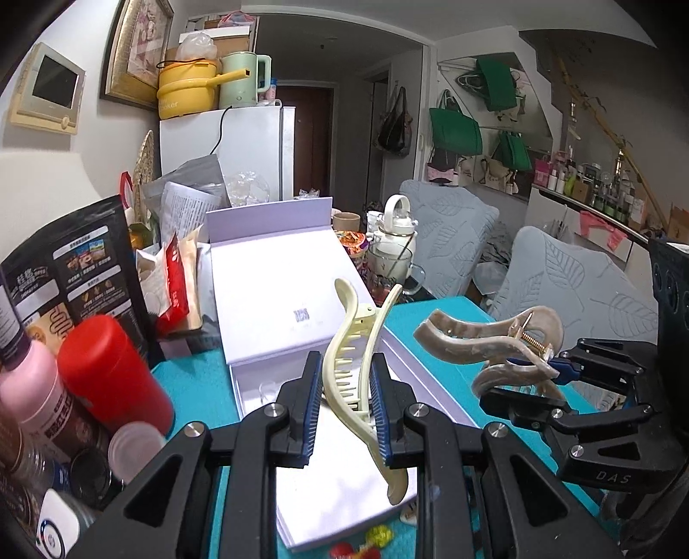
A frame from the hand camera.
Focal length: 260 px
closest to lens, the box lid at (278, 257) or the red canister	red canister
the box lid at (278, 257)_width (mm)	220
